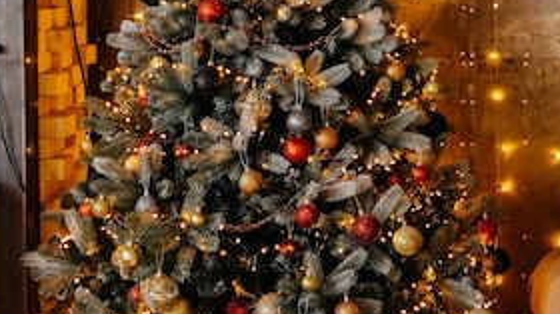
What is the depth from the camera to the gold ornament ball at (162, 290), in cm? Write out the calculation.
Edges: (143, 303), (176, 281)
Real size across the line of sight ≈ 9.4 cm
Size in the image = √((176 − 143)² + (303 − 281)²) = 40 px
Focal length ≈ 1400 px
Depth = focal length × real size / size in the image = 1400 × 9.4 / 40 = 329.0 cm
